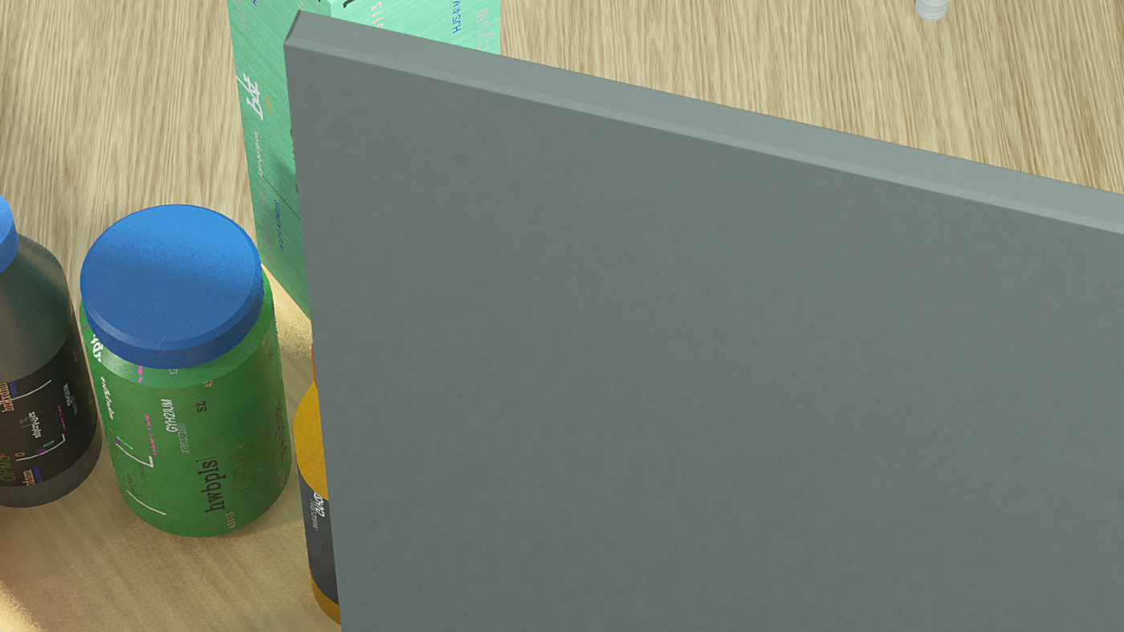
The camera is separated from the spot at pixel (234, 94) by 212.8 cm.
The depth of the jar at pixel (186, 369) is 80.8 cm.
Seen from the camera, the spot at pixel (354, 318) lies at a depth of 47.8 cm.
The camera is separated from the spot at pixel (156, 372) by 80.8 cm.
